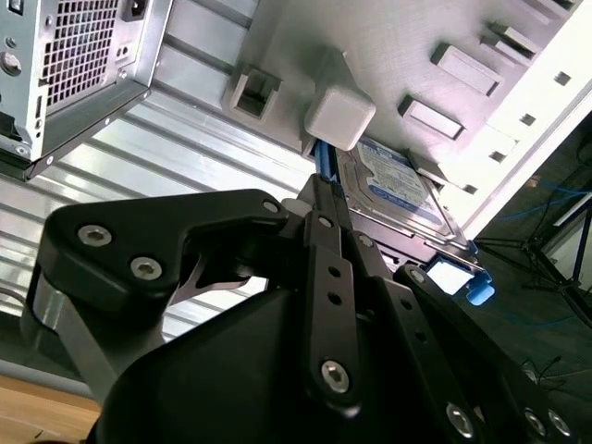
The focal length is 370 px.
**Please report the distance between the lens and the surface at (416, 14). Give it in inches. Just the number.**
11.0

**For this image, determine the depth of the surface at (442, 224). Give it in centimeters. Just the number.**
24.4

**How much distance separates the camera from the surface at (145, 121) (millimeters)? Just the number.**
338

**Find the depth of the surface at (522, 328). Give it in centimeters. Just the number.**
163.5

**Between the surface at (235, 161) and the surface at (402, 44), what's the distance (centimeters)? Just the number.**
18.0

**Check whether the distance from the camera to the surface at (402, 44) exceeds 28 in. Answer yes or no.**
No

